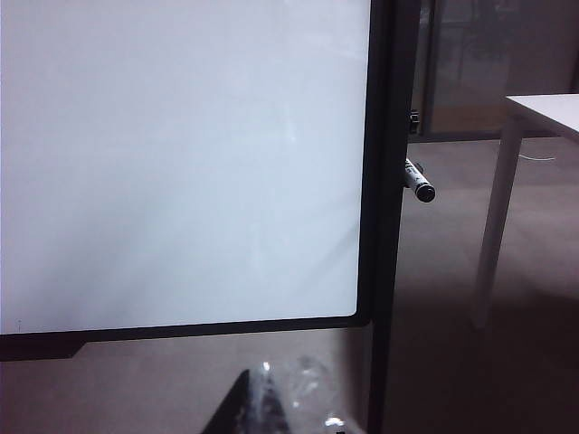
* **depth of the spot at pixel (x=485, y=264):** 51 inches.
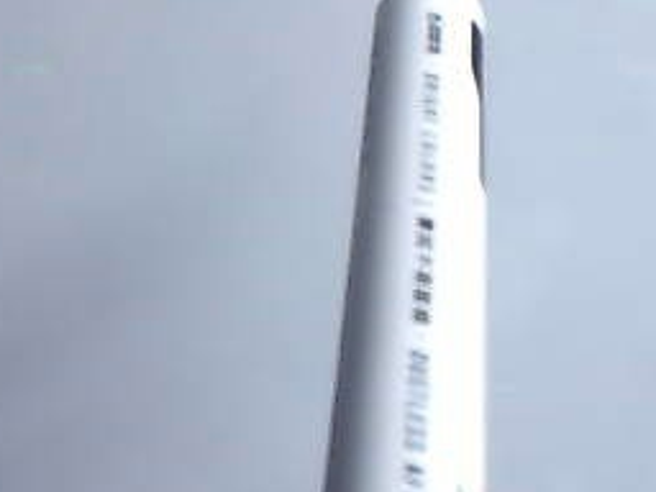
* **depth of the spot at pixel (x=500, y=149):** 14 inches.
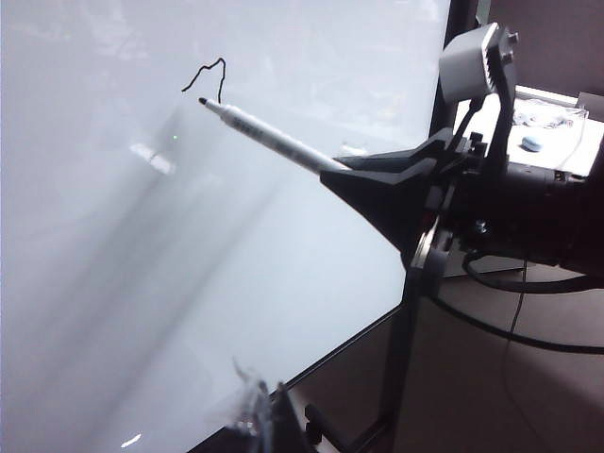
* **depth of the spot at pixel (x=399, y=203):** 10 inches.
